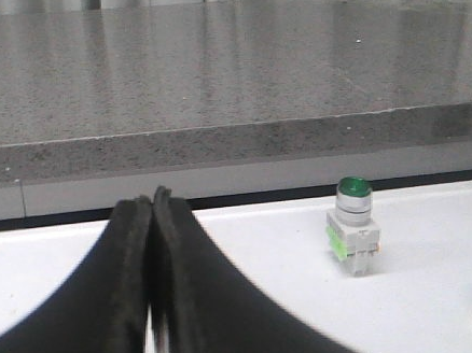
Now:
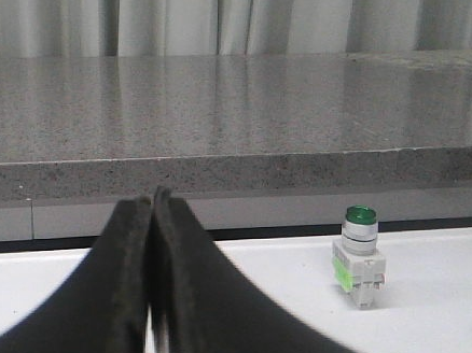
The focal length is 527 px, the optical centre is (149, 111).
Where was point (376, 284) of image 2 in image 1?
[370, 252]
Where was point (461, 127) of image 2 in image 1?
[455, 79]
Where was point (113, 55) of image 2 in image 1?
[96, 8]
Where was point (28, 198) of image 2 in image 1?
[17, 179]
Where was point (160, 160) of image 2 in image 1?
[149, 135]
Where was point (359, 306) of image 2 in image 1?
[354, 273]
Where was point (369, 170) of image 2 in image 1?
[361, 132]
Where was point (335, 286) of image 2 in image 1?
[330, 253]
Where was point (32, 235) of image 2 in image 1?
[24, 213]
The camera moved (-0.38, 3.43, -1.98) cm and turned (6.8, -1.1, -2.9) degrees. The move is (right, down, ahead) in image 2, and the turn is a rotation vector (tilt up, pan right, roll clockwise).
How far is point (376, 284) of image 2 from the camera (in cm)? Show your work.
Match in image 1: (370, 252)
Lens distortion: small
Without the rotation = (370, 252) rotated by (-6.8, 1.1, 2.9) degrees = (382, 335)
Shift in y = 335 - 284 = 51 px
Pixels from centre = 335 - 111 = 224 px
Depth = (focal length * move down - pixels from centre * move ahead) / shift = (527 * 3.43 - 224 * (-1.98)) / 51 = (1807.61 - (-443.52)) / 51 = 2251.13 / 51 = 44.1 cm
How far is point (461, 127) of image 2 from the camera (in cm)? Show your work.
Match in image 1: (455, 79)
Lens distortion: small
Without the rotation = (455, 79) rotated by (-6.8, 1.1, 2.9) degrees = (469, 158)
Shift in y = 158 - 127 = 31 px
Pixels from centre = 158 - 111 = 47 px
Depth = (focal length * move down - pixels from centre * move ahead) / shift = (527 * 3.43 - 47 * (-1.98)) / 31 = (1807.61 - (-93.06)) / 31 = 1900.67 / 31 = 61.3 cm
